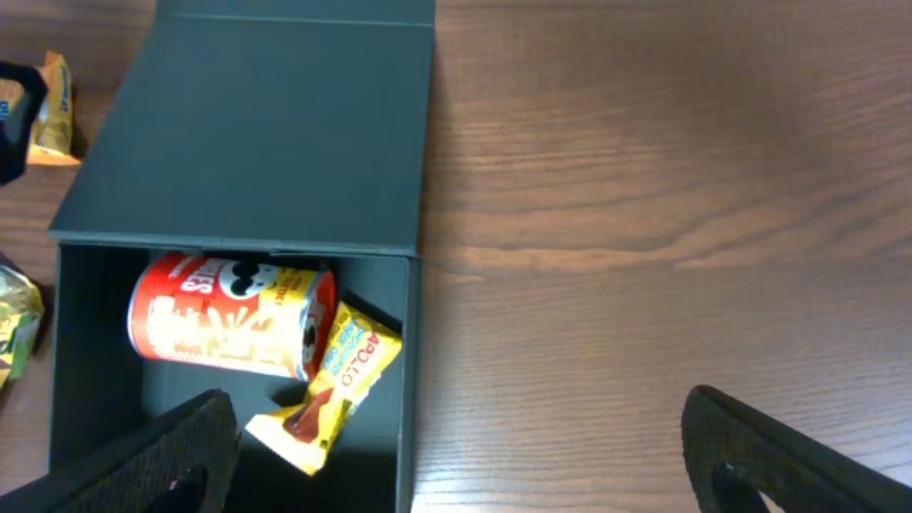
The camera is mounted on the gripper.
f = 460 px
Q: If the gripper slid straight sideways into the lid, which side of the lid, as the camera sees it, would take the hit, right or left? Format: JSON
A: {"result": "right"}
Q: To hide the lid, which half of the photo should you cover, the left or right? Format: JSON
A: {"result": "left"}
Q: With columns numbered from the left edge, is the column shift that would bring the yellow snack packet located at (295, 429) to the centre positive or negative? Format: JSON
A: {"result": "positive"}
